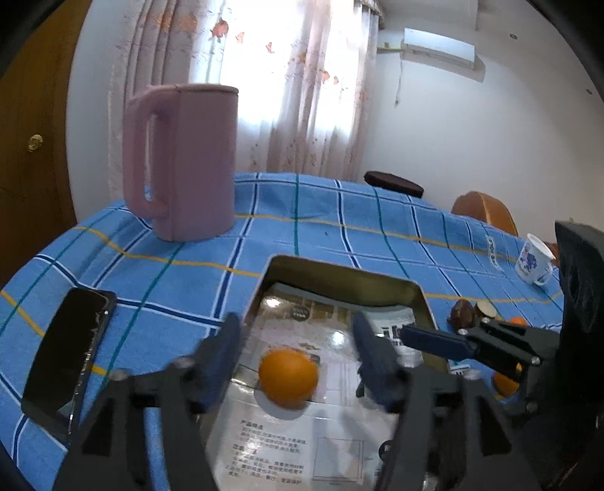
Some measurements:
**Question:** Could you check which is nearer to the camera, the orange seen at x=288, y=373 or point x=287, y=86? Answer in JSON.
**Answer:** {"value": "orange seen at x=288, y=373"}

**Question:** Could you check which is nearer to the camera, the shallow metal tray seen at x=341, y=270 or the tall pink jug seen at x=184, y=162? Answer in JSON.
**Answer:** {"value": "shallow metal tray"}

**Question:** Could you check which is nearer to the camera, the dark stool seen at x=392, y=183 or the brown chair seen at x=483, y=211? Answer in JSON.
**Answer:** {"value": "brown chair"}

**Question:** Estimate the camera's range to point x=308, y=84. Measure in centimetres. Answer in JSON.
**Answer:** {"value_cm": 118.7}

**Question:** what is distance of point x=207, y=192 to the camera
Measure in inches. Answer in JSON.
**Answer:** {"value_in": 11.1}

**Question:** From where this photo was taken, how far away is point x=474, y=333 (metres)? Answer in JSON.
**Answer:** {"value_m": 0.116}

